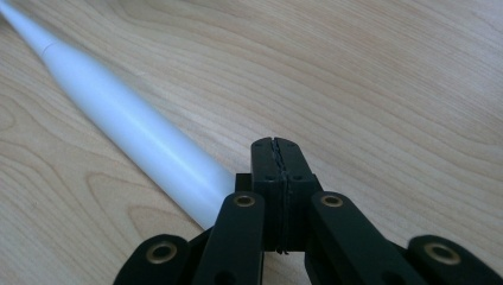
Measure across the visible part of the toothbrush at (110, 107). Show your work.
True size ≈ 2.5 cm
Edges: (95, 124), (128, 89)
Size in the image = √((128 - 95)² + (124 - 89)²) = 48 px
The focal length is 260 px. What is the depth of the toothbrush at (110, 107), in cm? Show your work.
Distance from the camera = focal length × true size / size in the image = 260 × 2.5 / 48 = 13.5 cm
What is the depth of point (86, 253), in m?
0.114
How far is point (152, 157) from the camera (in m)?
0.121
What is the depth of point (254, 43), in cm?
16.2
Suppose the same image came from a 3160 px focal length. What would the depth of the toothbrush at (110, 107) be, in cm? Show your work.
Distance from the camera = focal length × true size / size in the image = 3160 × 2.5 / 48 = 164.6 cm
